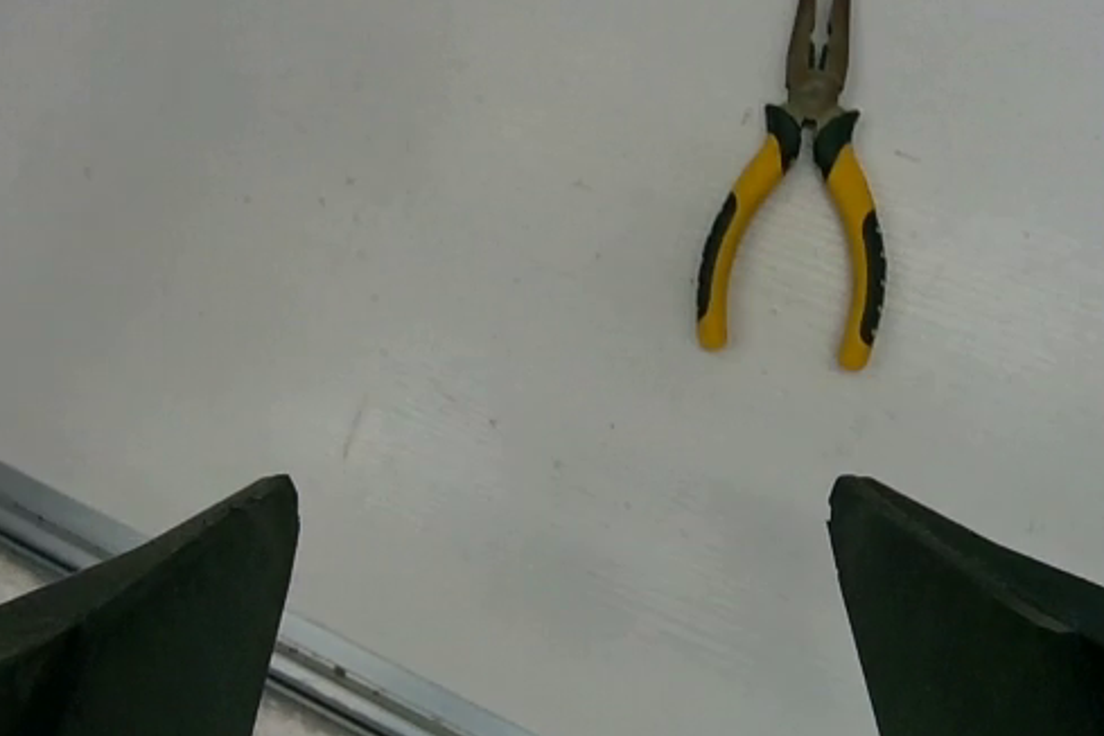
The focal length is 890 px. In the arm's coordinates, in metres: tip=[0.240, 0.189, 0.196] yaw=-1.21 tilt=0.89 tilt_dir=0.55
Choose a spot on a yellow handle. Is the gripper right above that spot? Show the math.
Yellow handle: at (764, 174)
Where the gripper would land: (684, 437)
Error right in the picture ≈ 0.033 m
Error up in the picture ≈ 0.099 m
Picture right, in the arm's axes = (cos(yaw), sin(yaw)) = (cos(-1.21), sin(-1.21)) = (0.353, -0.936)
Picture up, in the arm's axes = (-sin(yaw), cos(yaw)) = (0.936, 0.353)
Move = error right · picture right + error up · picture up = 0.033 · (0.353, -0.936) + 0.099 · (0.936, 0.353) = (0.104, 0.004) m
Goal = tip + move = (0.240, 0.189) + (0.104, 0.004) = (0.344, 0.193) m
Length of the move = √(0.104² + 0.004²) = 0.104 m
Lined up (within 0.02 m)? 0.104 ≥ 0.02, so no
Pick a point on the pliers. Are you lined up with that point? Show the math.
Pliers: at (813, 80)
Where the gripper would land: (684, 437)
Error right in the picture ≈ 0.053 m
Error up in the picture ≈ 0.134 m
Picture right, in the arm's axes = (cos(yaw), sin(yaw)) = (cos(-1.21), sin(-1.21)) = (0.353, -0.936)
Picture up, in the arm's axes = (-sin(yaw), cos(yaw)) = (0.936, 0.353)
Move = error right · picture right + error up · picture up = 0.053 · (0.353, -0.936) + 0.134 · (0.936, 0.353) = (0.144, -0.002) m
Goal = tip + move = (0.240, 0.189) + (0.144, -0.002) = (0.384, 0.187) m
Length of the move = √(0.144² + (-0.002)²) = 0.144 m
Lined up (within 0.02 m)? 0.144 ≥ 0.02, so no
